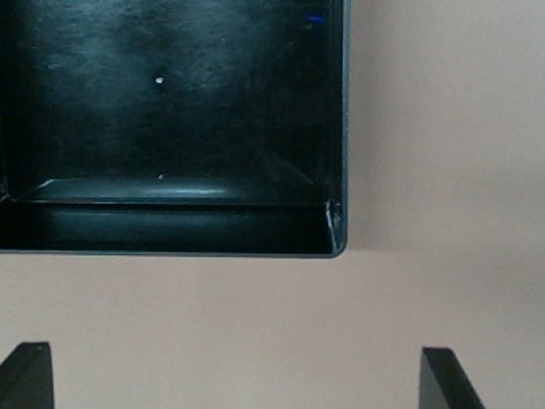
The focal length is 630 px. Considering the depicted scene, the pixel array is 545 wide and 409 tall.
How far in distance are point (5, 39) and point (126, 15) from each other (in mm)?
113

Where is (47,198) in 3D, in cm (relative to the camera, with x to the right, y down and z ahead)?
(-20.9, -0.7, 58.8)

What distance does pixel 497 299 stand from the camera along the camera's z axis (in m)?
0.589

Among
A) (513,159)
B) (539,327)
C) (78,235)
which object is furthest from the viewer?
(539,327)

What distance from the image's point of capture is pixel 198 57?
541 millimetres

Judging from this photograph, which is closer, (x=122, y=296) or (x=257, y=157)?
(x=257, y=157)

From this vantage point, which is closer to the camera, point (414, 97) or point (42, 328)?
point (414, 97)

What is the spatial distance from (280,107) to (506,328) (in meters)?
0.297

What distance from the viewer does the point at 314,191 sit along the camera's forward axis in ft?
1.867

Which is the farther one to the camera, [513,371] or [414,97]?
[513,371]

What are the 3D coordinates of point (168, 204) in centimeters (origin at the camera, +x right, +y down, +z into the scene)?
(-9.5, -0.1, 58.2)

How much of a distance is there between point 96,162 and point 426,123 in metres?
0.300

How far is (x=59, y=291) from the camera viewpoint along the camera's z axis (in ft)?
2.026

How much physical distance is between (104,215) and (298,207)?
0.172 meters

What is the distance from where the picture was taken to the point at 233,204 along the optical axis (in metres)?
0.578

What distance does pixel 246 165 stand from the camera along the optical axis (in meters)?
0.567

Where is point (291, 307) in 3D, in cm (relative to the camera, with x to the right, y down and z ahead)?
(1.9, 9.6, 60.6)

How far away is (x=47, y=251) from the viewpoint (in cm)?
48.7

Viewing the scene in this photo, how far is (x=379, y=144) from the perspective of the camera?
553mm

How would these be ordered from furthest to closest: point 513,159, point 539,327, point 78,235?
point 539,327
point 513,159
point 78,235

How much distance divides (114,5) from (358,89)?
0.740 feet

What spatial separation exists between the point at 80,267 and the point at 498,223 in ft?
1.288

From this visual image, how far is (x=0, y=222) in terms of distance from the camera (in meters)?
0.540
